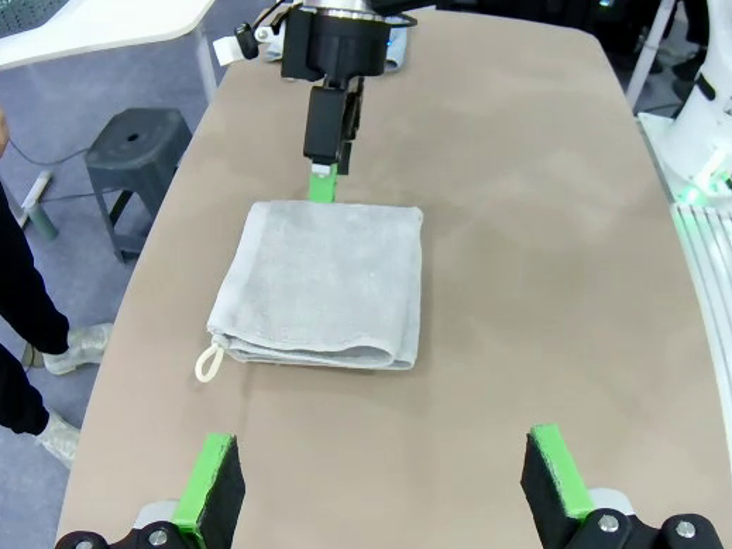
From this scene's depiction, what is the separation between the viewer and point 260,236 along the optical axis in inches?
19.51

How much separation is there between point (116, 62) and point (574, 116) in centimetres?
256.4

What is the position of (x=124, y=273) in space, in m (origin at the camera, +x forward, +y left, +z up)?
(1.605, 0.816, 0.012)

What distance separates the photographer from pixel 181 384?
426 mm

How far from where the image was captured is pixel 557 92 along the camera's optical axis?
67.8cm

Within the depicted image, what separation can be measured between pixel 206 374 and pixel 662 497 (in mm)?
414

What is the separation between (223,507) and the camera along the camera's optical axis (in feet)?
0.360

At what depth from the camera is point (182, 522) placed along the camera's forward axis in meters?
0.092

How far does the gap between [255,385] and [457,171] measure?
0.329m

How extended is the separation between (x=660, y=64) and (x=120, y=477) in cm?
286.8

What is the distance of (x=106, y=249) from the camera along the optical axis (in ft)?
5.455

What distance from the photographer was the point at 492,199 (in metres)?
0.550

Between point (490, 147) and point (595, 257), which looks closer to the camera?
point (595, 257)

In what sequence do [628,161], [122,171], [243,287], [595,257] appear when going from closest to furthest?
[243,287] → [595,257] → [628,161] → [122,171]

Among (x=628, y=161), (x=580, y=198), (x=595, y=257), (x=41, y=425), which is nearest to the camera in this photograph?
(x=595, y=257)

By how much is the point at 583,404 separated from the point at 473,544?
0.516 ft

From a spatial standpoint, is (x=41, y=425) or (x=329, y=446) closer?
(x=329, y=446)

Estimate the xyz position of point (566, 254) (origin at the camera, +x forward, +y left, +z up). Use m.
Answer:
(0.507, -0.209, 0.022)

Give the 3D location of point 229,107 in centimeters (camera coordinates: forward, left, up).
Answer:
(65.6, 18.6, 22.7)

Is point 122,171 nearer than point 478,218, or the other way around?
point 478,218

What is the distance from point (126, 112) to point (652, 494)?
160.9 centimetres

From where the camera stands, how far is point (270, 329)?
0.438m

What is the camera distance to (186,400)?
41.7 cm
